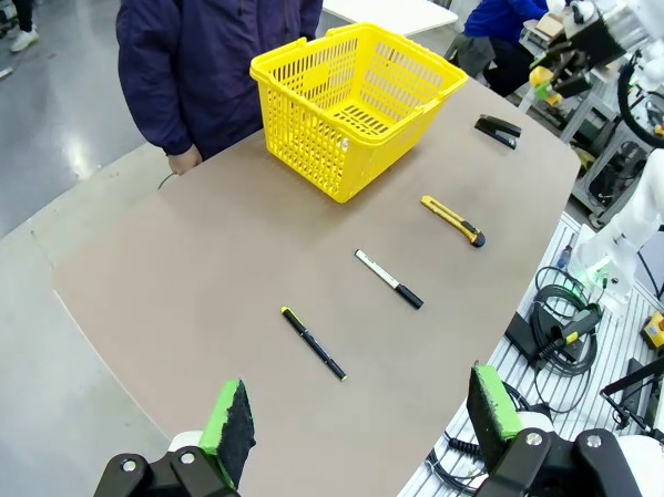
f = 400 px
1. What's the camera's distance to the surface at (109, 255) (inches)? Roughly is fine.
22 in
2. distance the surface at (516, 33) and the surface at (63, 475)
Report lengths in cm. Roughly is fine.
328 cm
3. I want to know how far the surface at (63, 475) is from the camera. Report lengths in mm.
1009 mm
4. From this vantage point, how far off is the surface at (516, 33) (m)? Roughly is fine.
2.18 m
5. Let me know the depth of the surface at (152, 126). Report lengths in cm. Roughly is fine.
73 cm
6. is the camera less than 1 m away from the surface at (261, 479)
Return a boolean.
true
